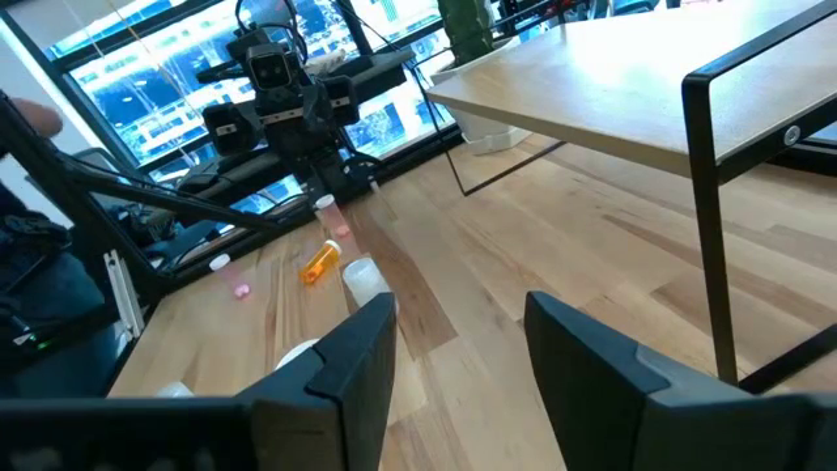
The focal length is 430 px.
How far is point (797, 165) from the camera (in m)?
0.36
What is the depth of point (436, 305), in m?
0.40
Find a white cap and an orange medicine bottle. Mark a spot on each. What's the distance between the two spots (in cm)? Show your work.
White cap: at (222, 261), depth ≈ 56.6 cm
Orange medicine bottle: at (323, 261), depth ≈ 54.9 cm
Offset across the image ≈ 14.0 cm
Depth offset = 56.6 − 54.9 = 1.7 cm
Distance = √(offset across the image² + depth offset²) = √(14.0² + 1.7²) = 14.1 cm
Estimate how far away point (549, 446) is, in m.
0.25
